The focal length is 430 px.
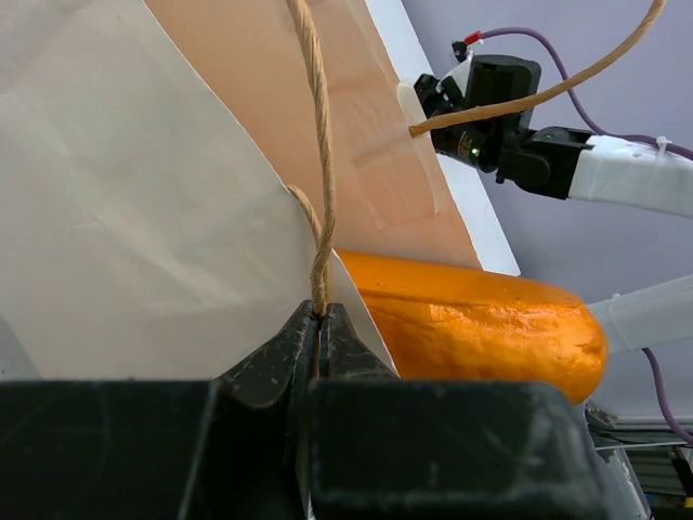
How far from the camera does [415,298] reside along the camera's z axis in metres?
0.142

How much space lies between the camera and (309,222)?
16.0 centimetres

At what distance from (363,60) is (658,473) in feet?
3.992

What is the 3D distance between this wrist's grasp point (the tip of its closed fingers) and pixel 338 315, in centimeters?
2.5

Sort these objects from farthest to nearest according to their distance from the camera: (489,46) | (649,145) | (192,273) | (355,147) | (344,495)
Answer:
(489,46), (649,145), (355,147), (192,273), (344,495)

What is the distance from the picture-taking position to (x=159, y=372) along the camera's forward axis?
0.568 feet

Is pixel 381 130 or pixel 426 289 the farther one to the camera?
pixel 381 130

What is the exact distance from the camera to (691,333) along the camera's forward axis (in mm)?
441

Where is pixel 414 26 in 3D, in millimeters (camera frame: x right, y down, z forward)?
(158, -494, 878)

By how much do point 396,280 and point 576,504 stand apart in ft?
0.400

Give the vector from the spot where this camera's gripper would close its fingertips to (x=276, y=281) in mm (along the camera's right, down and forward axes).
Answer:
(-18, -10, 15)

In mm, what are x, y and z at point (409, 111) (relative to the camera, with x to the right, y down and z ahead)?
(33, -70, 193)

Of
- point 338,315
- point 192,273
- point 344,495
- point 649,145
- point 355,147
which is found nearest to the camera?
point 344,495

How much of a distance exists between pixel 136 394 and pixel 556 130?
0.523m

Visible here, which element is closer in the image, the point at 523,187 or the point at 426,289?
the point at 426,289

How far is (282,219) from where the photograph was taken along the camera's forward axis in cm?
16.2

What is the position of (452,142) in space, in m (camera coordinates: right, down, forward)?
(0.133, -0.142, 0.496)

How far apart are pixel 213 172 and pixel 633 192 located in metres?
0.424

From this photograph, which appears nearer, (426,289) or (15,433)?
(15,433)

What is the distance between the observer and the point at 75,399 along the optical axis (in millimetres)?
33

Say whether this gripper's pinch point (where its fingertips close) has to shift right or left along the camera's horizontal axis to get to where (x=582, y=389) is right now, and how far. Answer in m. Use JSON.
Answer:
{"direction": "right", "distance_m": 0.090}

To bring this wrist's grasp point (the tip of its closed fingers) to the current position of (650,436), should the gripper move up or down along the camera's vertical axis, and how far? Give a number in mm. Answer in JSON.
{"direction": "down", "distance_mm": 283}

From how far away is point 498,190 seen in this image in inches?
33.37

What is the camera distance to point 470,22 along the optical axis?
801mm

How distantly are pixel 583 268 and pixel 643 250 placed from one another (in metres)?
0.099

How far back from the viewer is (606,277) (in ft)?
2.478

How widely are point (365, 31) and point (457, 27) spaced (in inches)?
30.00
